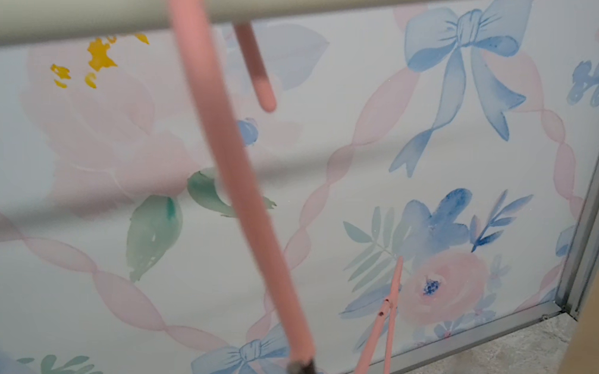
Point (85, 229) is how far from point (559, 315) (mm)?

~622 millimeters

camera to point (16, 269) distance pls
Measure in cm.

~35.5 centimeters

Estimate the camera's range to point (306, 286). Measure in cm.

~45.8 centimeters

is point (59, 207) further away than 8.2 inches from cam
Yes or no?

Yes

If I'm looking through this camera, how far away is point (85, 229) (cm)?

~36.1 centimeters

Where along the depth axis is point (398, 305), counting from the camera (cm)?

~51.3 centimeters

